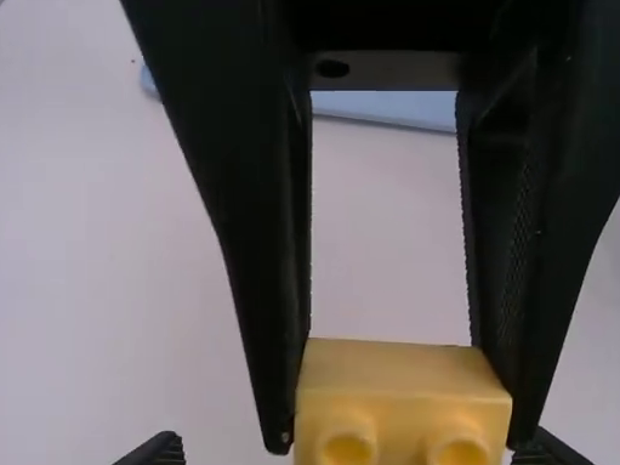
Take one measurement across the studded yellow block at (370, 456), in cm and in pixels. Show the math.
Actual span ~ 3.1 cm
Endpoints: (295, 453), (501, 463)
Span in pixels = sqrt((501 - 295)**2 + (463 - 453)**2) = 206 px
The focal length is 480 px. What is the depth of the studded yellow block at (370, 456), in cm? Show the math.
Depth = focal length * actual span / span in pixels = 480 * 3.1 / 206 = 7.2 cm
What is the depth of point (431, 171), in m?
0.458
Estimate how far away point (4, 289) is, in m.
0.339
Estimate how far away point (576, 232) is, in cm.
6.3
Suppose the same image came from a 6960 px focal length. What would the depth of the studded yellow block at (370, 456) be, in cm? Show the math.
Depth = focal length * actual span / span in pixels = 6960 * 3.1 / 206 = 104.7 cm
